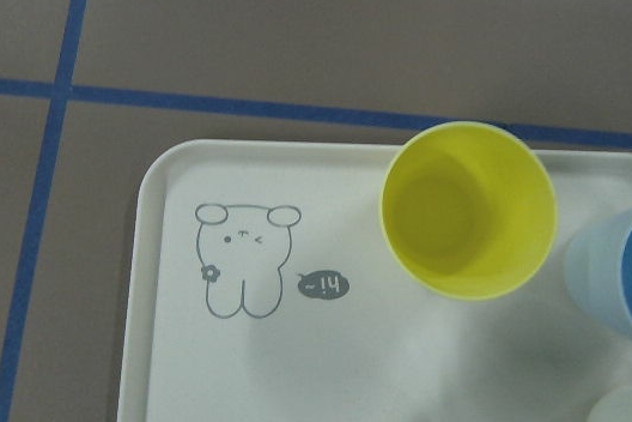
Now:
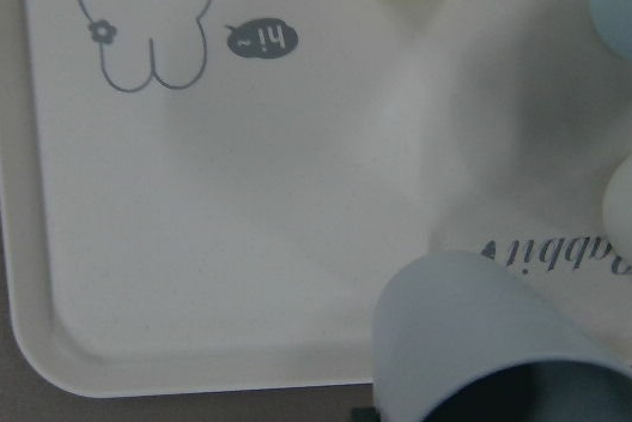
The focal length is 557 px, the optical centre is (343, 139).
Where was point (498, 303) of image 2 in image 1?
out of view
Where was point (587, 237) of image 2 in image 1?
out of view
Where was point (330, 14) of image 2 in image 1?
[373, 270]
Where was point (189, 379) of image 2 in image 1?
out of view
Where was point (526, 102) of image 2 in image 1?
[519, 346]
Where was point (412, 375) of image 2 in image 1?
out of view
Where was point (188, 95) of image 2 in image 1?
[266, 324]
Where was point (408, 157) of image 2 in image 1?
[428, 384]
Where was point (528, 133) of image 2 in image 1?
[521, 371]
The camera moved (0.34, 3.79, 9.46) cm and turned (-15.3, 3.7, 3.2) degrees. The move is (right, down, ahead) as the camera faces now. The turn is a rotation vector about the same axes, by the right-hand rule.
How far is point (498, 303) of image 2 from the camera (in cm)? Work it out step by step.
Match in image 1: out of view, so can't triangulate
Depth ≈ 15.9 cm
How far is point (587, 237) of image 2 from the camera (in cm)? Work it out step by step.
Match in image 1: out of view, so can't triangulate
Depth ≈ 23.4 cm
